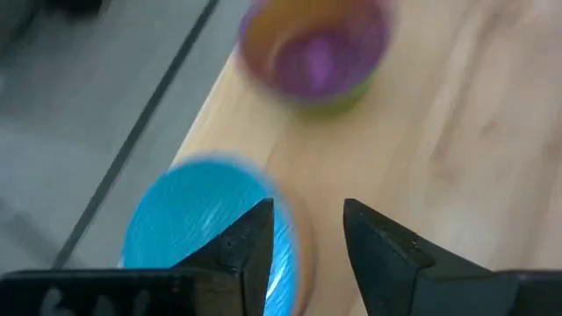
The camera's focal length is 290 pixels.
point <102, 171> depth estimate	1584 mm
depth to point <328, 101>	212 mm
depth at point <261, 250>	78 mm
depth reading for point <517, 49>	362 mm
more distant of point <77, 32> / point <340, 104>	point <77, 32>
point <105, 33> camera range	1860 mm
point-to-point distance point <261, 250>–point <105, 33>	2300 mm
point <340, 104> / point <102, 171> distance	1720 mm
